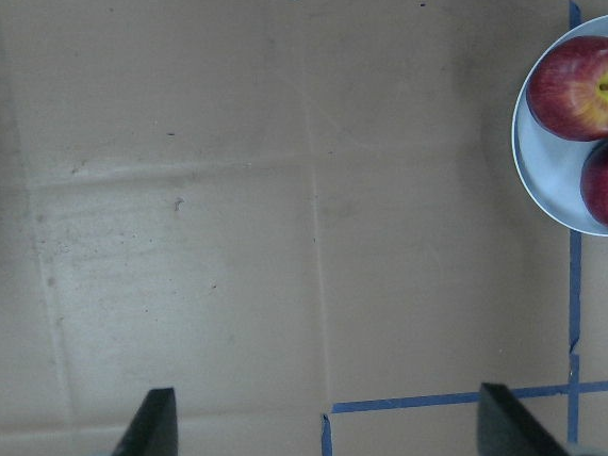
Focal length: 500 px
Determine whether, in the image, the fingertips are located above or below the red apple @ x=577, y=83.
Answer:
below
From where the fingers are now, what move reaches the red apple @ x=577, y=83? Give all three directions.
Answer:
19.8 centimetres right, then 13.3 centimetres up, then 21.4 centimetres forward
